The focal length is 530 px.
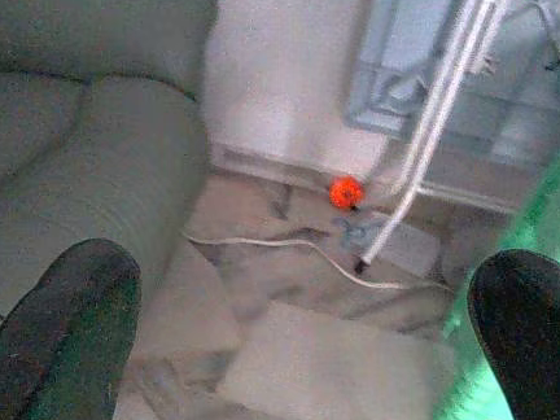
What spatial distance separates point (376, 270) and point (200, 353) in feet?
1.543

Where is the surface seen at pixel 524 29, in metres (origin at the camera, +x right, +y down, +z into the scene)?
(0.475, -0.351, 1.046)

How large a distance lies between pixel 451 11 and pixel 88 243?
1.101 meters

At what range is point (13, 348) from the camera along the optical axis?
6.4 cm

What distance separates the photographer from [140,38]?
87.9 centimetres

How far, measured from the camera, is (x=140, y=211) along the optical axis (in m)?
0.725

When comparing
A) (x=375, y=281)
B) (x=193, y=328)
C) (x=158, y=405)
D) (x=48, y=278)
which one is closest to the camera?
(x=48, y=278)

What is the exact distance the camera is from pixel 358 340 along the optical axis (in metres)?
1.041

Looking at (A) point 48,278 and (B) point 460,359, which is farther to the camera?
(B) point 460,359

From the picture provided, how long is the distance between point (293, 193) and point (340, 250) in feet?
0.780

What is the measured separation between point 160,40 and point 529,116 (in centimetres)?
78.8

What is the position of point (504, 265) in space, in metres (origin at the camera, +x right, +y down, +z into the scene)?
(0.040, 0.010, 0.094)

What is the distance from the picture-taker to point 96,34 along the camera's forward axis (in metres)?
0.878

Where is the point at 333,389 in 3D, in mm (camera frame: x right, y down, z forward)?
(97, 328, 940)

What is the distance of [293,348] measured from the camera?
1.001 m

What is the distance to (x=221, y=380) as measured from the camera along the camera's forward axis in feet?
3.019

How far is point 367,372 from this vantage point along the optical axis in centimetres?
98.0

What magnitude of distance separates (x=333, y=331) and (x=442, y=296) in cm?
29.8

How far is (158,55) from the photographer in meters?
0.881

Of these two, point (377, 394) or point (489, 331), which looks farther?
point (377, 394)

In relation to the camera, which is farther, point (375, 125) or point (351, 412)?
point (375, 125)

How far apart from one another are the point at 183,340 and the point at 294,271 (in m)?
0.312

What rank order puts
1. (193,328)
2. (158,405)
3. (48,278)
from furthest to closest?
(193,328) > (158,405) > (48,278)
